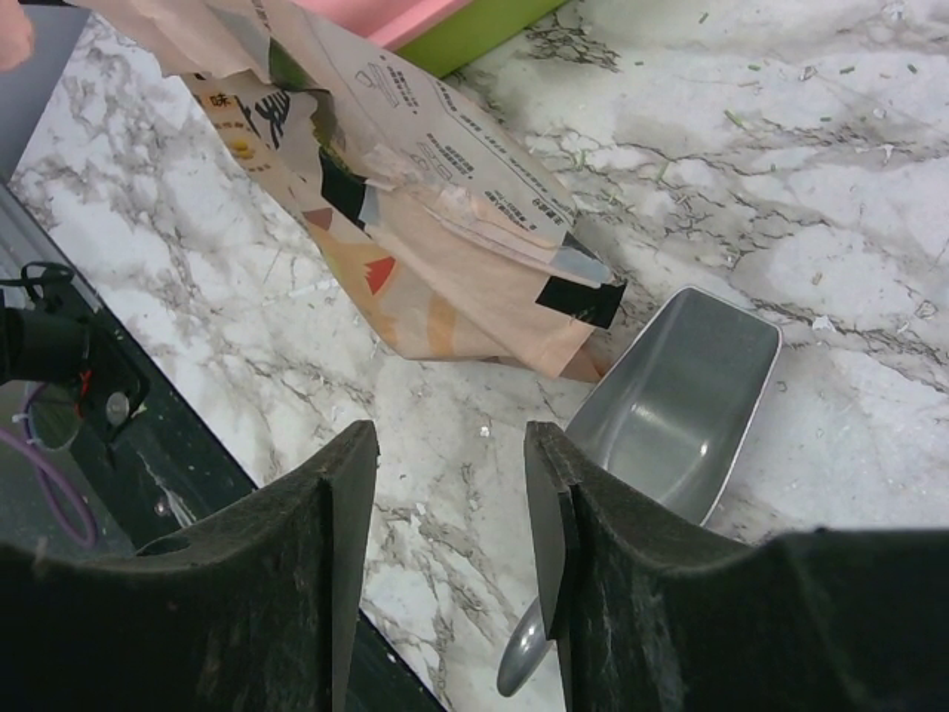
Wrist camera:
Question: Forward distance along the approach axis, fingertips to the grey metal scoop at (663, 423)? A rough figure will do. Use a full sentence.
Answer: Counting only the direction the gripper points, the grey metal scoop at (663, 423) is ahead of the jaw tips by 9cm.

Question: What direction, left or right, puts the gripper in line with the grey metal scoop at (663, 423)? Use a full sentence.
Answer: Measured against the claw, the grey metal scoop at (663, 423) lies right.

